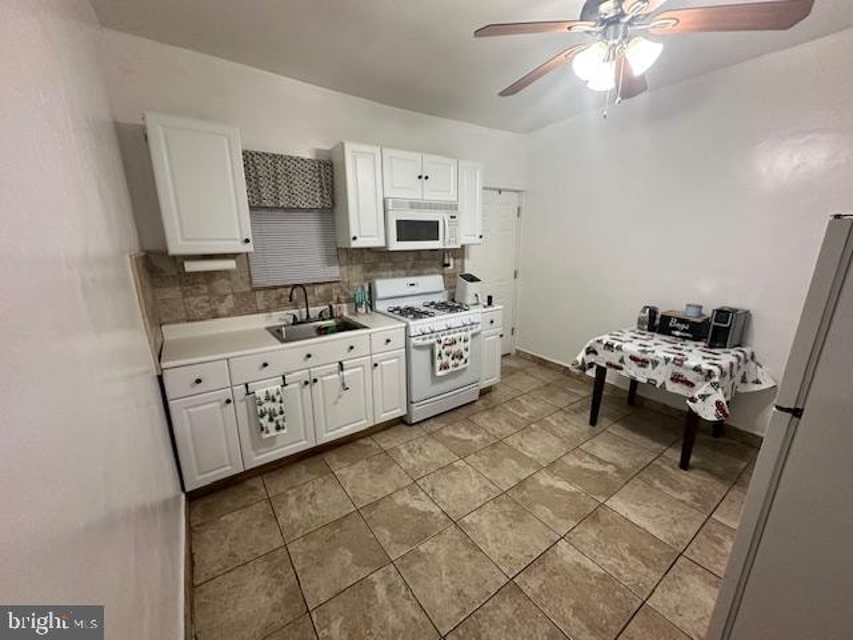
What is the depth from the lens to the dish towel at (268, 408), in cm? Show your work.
Edge pixels: (267, 386), (274, 436)
Real size parallel to the image plane: about 31.3 cm
Size in pixels = sqrt((274 - 267)^2 + (436 - 386)^2) = 50 px
Focal length: about 330 px
Depth = focal length * real size / size in pixels = 330 * 31.3 / 50 = 206.6 cm
